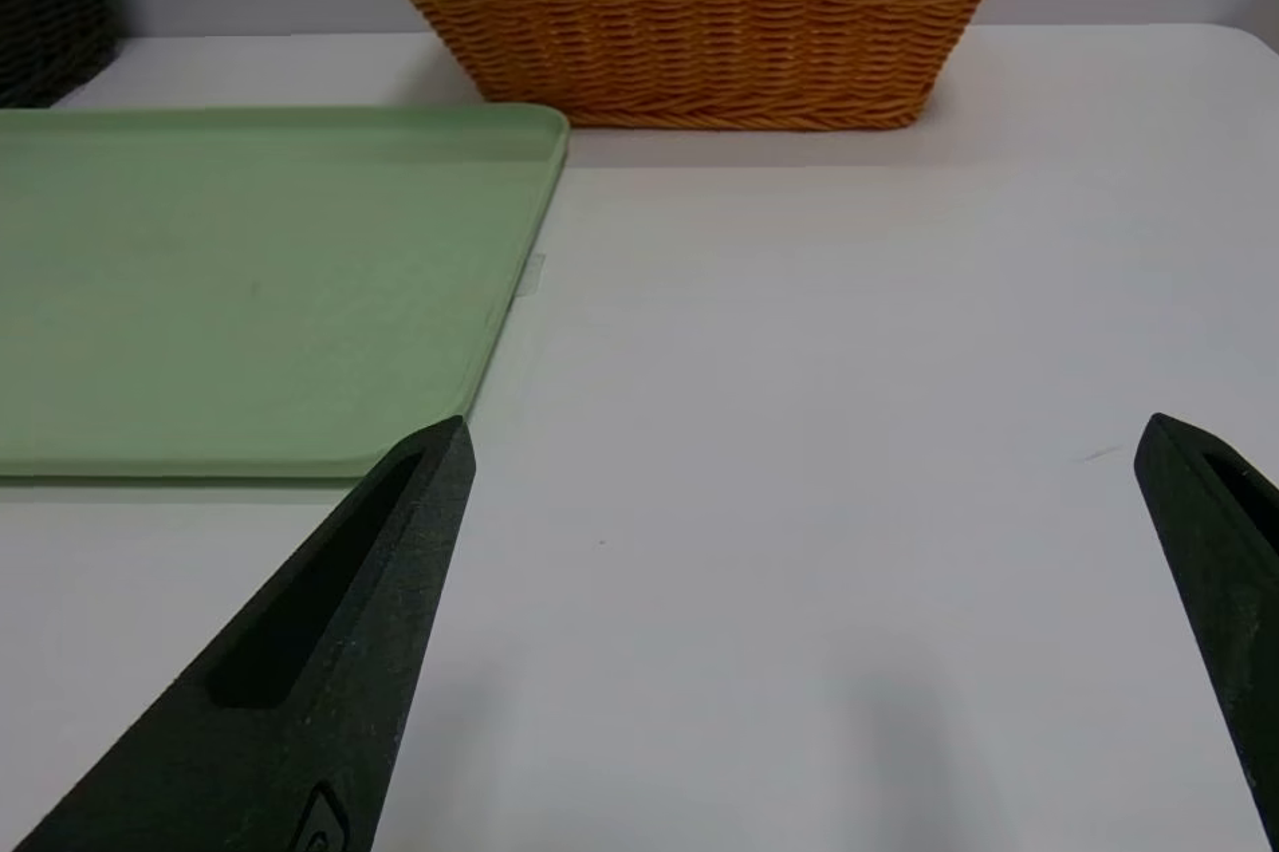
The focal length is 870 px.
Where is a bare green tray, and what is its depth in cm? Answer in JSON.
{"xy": [187, 292], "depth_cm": 33.4}
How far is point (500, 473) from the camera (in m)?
0.263
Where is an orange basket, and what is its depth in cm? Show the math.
Position in the image: (716, 62)
Edges: (459, 61), (944, 61)
Size in pixels = 944 − 459 = 485 px
Actual size ≈ 23.4 cm
Distance = focal length × actual size / size in pixels = 870 × 23.4 / 485 = 42.0 cm
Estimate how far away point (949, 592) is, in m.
0.228
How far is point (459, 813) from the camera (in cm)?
18.7
